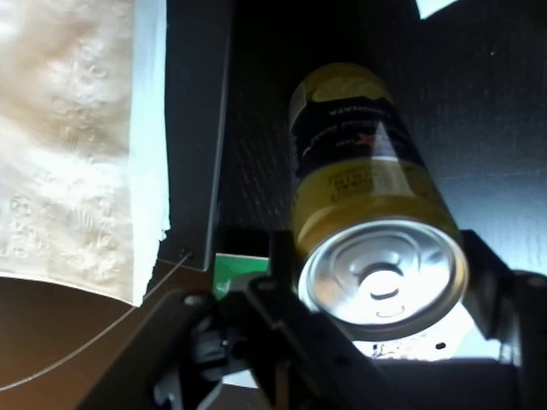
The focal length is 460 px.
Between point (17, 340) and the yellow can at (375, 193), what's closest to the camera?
yellow can at (375, 193)
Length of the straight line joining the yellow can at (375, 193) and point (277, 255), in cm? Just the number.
3.7
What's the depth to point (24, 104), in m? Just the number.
0.169
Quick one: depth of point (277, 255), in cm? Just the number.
14.3
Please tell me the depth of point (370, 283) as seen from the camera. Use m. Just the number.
0.147
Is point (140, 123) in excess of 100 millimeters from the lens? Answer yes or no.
Yes
